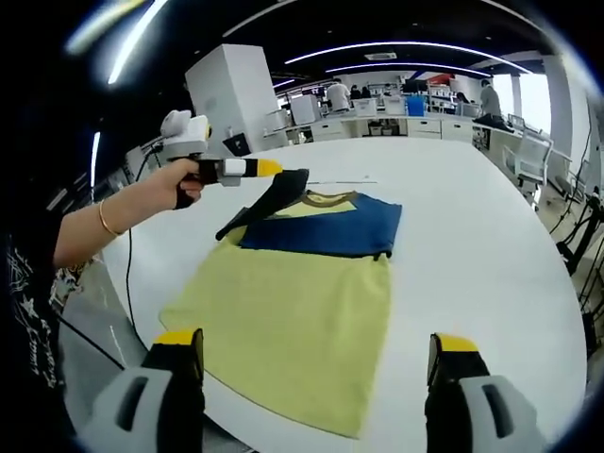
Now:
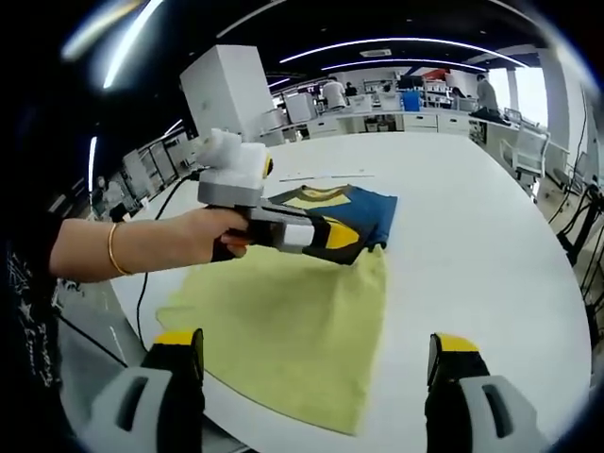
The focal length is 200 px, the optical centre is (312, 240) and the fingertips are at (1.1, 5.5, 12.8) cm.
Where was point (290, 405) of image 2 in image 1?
[291, 407]
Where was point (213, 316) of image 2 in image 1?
[215, 319]
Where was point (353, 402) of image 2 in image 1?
[356, 406]
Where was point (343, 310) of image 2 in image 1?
[347, 317]
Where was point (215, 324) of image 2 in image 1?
[216, 327]
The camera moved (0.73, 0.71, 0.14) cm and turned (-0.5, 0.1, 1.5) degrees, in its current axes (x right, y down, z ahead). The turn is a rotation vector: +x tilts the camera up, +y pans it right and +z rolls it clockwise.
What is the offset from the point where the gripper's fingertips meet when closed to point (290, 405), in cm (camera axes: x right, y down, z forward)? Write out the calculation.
In image 1: (291, 407)
Lens distortion: too large to triangulate
Depth by eye ~ 14.5 cm
Right of the camera ~ -2.2 cm
Down from the camera ~ 16.1 cm
From the fingertips = (right, down, depth) - fingertips = (-2.2, 16.1, 14.5) - (1.1, 5.5, 12.8) = (-3.3, 10.6, 1.7) cm
Between the fingers? no
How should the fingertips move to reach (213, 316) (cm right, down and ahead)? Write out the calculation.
In image 1: (215, 319)
Lens distortion: too large to triangulate
Depth by eye ~ 25.2 cm
Right of the camera ~ -14.5 cm
Down from the camera ~ 11.1 cm
From the fingertips = (right, down, depth) - fingertips = (-14.5, 11.1, 25.2) - (1.1, 5.5, 12.8) = (-15.6, 5.6, 12.4) cm
Between the fingers? no
